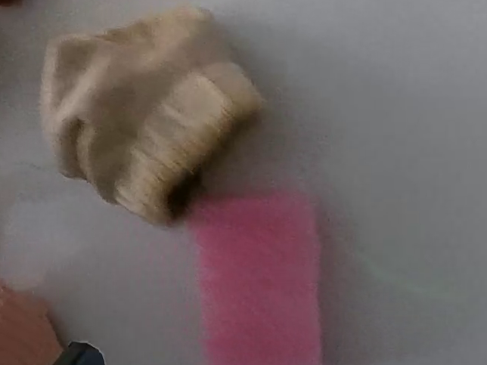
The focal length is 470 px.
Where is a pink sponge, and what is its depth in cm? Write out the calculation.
Location: (261, 289)
Opposite edges: (200, 297), (319, 284)
Apparent span = √((319 − 200)² + (297 − 284)²) = 120 px
True span ≈ 4.4 cm
Depth = focal length × true span / apparent span = 470 × 4.4 / 120 = 17.2 cm
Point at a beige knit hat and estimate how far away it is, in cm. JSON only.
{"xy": [152, 106], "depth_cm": 16.1}
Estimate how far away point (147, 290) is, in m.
0.19
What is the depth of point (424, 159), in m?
0.17
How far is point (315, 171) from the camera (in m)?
0.17
